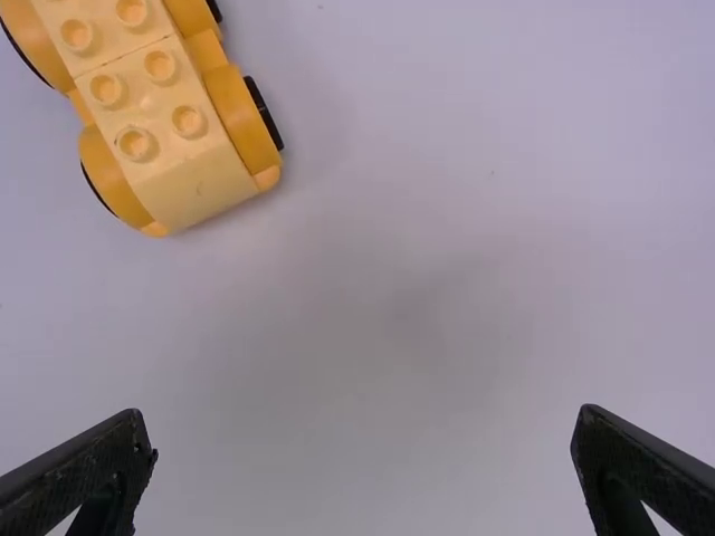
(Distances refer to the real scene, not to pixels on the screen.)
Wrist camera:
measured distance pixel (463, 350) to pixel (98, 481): 135 mm
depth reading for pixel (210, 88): 130 mm
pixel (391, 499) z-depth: 183 mm
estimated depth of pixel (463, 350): 179 mm
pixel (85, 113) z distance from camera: 138 mm
